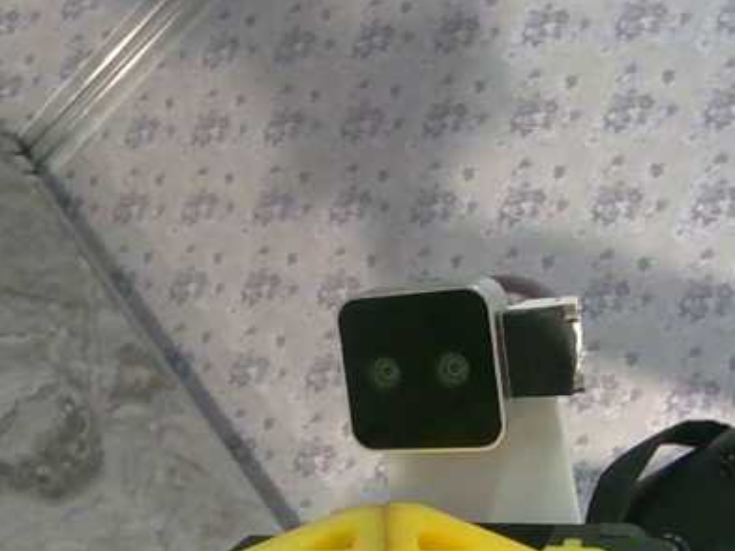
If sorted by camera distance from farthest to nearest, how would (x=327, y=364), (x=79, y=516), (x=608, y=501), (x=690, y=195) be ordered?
(x=327, y=364) → (x=690, y=195) → (x=79, y=516) → (x=608, y=501)

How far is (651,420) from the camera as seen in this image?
58.7 cm

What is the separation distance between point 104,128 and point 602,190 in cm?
53.3

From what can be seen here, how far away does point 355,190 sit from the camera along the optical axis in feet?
2.328

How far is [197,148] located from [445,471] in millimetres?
654

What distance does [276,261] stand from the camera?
0.732 m

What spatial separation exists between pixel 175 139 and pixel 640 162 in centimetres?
46.5

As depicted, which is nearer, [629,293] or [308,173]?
[629,293]

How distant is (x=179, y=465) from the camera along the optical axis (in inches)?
24.08

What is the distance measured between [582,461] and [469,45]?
381 millimetres

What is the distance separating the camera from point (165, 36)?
78.1 centimetres

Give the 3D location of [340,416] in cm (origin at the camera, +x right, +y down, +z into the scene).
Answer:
(-2.6, 13.5, 70.2)

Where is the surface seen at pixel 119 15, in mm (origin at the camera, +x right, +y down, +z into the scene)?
(-268, -279, 781)

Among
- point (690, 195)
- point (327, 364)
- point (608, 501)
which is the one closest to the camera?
point (608, 501)

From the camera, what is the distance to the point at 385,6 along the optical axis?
0.711m

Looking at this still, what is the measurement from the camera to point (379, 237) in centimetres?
69.9

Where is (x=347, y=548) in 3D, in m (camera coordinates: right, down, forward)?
(-0.002, 0.029, 0.077)

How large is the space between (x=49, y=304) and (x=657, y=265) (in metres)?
0.508

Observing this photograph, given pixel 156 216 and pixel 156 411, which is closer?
pixel 156 411

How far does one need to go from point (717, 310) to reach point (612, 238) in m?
0.097

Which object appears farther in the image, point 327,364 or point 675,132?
point 327,364

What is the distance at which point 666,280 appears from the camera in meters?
0.589

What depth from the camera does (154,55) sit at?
789 mm
